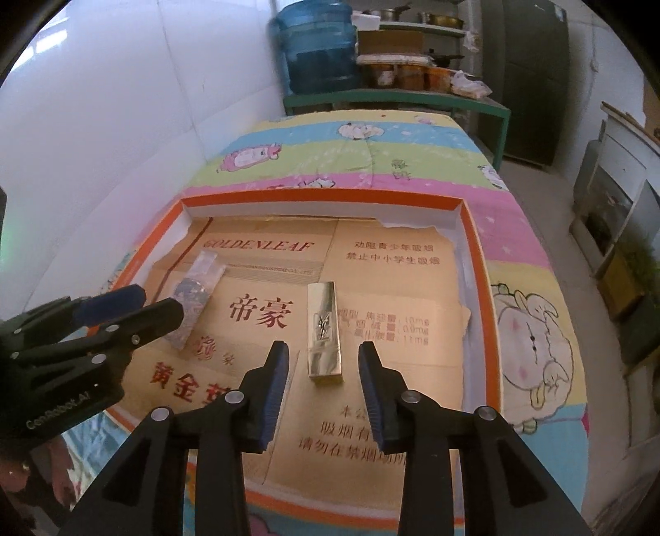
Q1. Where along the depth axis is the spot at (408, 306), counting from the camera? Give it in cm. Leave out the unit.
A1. 16.4

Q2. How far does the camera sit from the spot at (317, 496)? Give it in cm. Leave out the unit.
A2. 10.0

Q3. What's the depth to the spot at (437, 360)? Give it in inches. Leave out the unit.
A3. 5.5

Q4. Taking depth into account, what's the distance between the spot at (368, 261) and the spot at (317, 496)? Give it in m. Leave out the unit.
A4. 0.165

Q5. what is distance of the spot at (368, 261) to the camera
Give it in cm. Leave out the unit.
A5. 19.5

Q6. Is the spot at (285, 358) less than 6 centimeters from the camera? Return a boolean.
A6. False

